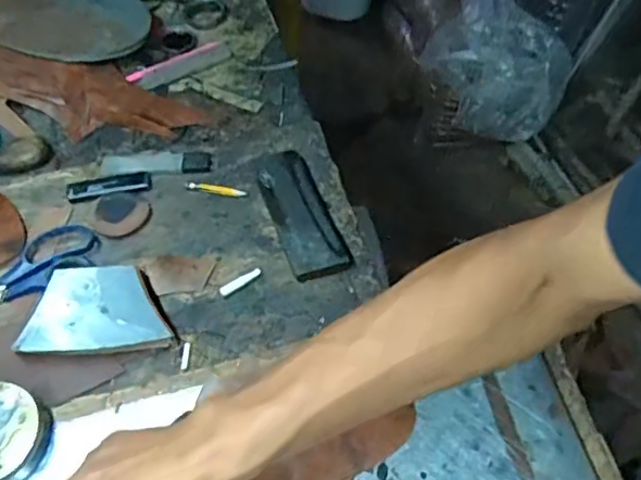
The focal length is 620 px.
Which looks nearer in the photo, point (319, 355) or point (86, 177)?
point (319, 355)

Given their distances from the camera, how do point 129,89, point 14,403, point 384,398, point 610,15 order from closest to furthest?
point 384,398
point 14,403
point 129,89
point 610,15

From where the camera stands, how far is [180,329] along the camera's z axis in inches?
21.60

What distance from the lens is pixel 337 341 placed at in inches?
14.46

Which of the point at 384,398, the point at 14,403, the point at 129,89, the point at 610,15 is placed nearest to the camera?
the point at 384,398

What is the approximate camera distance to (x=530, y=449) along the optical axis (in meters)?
0.458

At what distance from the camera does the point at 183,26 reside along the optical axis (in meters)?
0.798

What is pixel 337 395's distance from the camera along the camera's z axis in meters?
0.358

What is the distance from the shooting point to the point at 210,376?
1.627ft

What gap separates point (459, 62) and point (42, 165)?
1.194 metres

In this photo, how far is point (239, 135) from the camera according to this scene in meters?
0.686

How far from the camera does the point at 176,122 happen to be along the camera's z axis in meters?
0.707

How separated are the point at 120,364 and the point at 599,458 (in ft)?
1.273

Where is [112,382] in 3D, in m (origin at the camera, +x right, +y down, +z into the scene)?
(-0.176, 0.121, 0.525)

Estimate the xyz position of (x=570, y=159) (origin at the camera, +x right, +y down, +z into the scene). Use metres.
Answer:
(0.681, -0.220, 1.688)

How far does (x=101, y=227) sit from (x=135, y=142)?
0.436 feet

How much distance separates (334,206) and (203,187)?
5.30 inches

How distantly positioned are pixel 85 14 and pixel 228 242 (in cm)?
36.0

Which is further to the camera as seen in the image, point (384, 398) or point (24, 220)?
point (24, 220)

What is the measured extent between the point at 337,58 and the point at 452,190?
492 mm

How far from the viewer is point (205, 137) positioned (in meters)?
0.692

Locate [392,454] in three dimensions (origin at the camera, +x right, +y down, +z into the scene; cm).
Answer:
(5.4, 16.0, 46.1)

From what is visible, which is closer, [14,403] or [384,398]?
[384,398]
